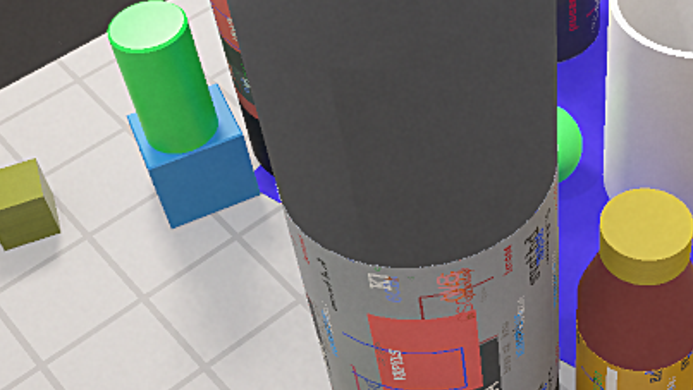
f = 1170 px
(1) Which one is closer to the lens, the bottle located at [638, 335] or the cylinder located at [164, 76], in this image?
Solution: The bottle
(2) Out of the spot at [329, 301] and the spot at [437, 47], which one is the farther away?
Solution: The spot at [329, 301]
(3) Give the 3D distance separating the bottle located at [638, 335] and the cylinder located at [164, 76].
Solution: 23.3 cm
(4) How far away does the spot at [372, 258] sit from the point where this was shot?
Solution: 33.5 cm
(5) how far apart the spot at [372, 131] and the spot at [487, 366]
Solution: 11.8 cm
(6) Camera-to-spot at [372, 131] range?
Solution: 29.4 cm
(7) How far is the spot at [487, 366] from me, looking through this camera?
Solution: 37.8 cm
